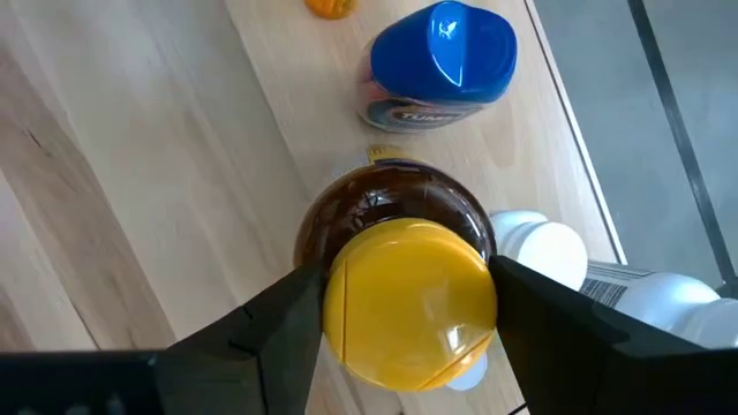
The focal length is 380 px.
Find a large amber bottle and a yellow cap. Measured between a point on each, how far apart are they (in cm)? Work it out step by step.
Large amber bottle: at (396, 231), depth ≈ 9.3 cm
Yellow cap: at (411, 299), depth ≈ 9.3 cm
Offset in the image plane ≈ 1.7 cm
Depth offset = 9.3 - 9.3 = 0.0 cm
Total distance = √(offset in the image plane² + depth offset²) = √(1.7² + 0.0²) = 1.7 cm
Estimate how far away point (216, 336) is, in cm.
6.2
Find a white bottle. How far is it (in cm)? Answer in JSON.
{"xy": [539, 242], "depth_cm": 16.9}
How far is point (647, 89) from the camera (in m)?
1.26
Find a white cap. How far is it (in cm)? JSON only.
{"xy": [710, 329], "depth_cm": 14.8}
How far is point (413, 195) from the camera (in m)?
0.11
